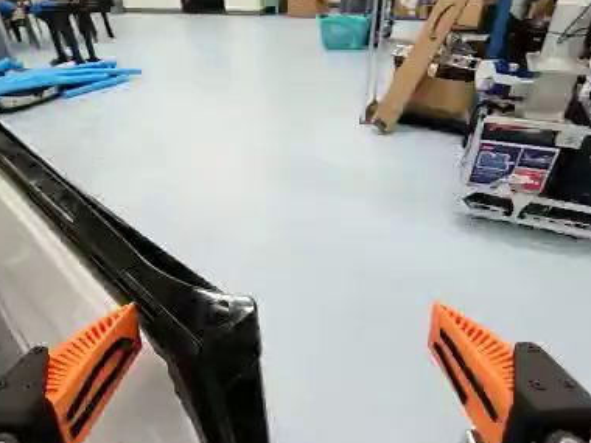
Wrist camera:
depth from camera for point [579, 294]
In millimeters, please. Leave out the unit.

1256

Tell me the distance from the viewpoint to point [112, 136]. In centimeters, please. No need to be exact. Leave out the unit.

240

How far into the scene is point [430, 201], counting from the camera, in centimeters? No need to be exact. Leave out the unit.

172

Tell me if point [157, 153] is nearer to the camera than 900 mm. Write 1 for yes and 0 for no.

0

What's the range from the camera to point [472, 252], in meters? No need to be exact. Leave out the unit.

1.43

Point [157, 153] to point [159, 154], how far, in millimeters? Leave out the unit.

27

